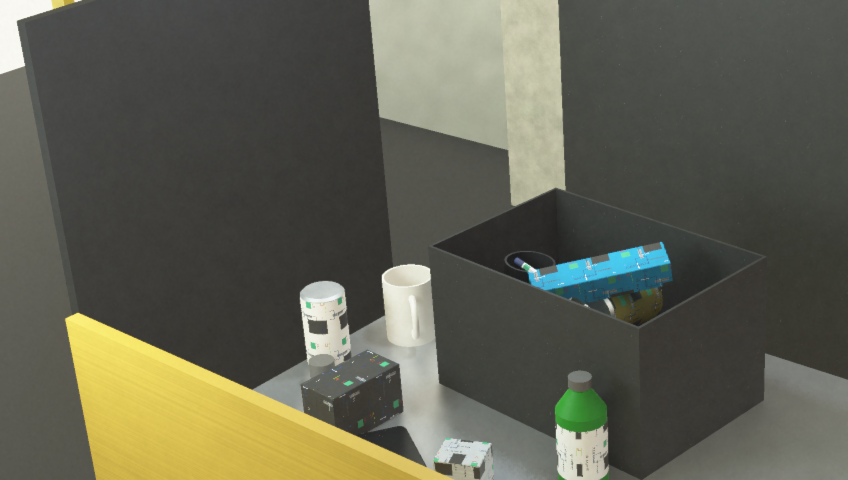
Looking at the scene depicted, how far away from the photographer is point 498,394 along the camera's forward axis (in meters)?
2.155

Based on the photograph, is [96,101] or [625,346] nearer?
[625,346]

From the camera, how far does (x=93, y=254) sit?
7.482 feet

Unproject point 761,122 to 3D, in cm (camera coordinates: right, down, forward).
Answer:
(52.7, -18.3, 242.6)

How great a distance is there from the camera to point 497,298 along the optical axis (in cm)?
208.5

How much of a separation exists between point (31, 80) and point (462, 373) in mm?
725

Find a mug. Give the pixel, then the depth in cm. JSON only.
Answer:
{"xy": [408, 305], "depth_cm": 232.9}

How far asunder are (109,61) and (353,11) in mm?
492

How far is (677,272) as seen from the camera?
2180mm

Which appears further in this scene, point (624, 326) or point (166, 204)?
point (166, 204)

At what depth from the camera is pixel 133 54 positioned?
7.378ft

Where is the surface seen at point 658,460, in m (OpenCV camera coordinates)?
(0.303, 0.284, 2.005)

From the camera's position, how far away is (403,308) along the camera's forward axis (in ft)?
7.650

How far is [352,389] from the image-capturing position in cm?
210.1

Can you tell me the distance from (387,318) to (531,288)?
394 mm

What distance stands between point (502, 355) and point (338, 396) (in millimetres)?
230

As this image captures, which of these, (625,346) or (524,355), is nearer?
(625,346)

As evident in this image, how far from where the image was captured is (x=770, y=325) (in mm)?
2558

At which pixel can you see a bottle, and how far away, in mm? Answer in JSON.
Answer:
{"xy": [581, 431], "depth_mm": 1937}
